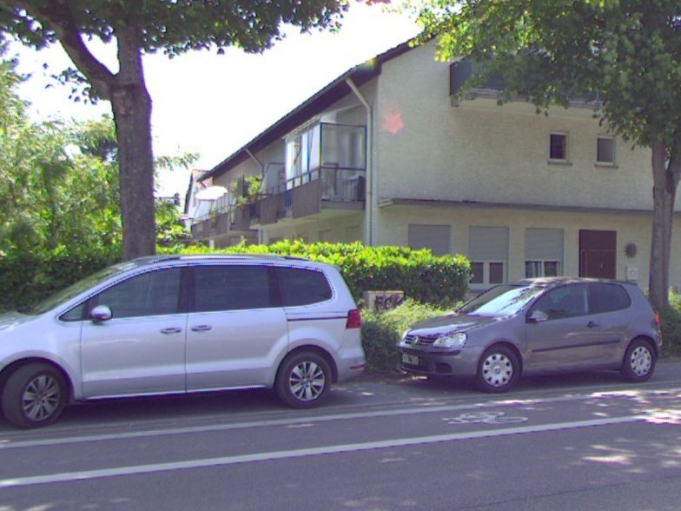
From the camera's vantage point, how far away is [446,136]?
23.4m

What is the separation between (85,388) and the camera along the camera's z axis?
8995mm

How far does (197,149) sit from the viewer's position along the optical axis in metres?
16.5

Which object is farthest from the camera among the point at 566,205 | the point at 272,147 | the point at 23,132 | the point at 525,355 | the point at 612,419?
the point at 272,147

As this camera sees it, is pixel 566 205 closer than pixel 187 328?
No

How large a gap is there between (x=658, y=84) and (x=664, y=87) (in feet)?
1.57

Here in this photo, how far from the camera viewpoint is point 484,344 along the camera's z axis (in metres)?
11.1

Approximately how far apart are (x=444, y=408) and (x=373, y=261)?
8.70m

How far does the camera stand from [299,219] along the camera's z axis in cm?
3042

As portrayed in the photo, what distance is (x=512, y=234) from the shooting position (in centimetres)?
2402

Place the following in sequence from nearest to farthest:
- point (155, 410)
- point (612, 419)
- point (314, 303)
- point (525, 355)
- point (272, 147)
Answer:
1. point (612, 419)
2. point (155, 410)
3. point (314, 303)
4. point (525, 355)
5. point (272, 147)

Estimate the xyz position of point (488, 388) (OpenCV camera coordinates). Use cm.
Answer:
(195, 166, 1099)

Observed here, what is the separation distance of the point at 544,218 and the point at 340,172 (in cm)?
602

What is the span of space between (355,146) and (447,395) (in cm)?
1468

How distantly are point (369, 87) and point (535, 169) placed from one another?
5329 millimetres

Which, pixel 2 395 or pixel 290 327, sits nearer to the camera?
pixel 2 395

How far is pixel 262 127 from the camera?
1314 inches

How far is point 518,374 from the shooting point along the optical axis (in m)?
12.2

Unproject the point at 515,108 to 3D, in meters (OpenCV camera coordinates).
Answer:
(5.01, -4.03, 24.10)

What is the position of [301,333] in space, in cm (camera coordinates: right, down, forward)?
(-42, 86, 994)

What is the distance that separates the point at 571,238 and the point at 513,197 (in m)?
2.98

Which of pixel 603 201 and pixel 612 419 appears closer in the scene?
pixel 612 419

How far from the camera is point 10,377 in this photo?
860cm
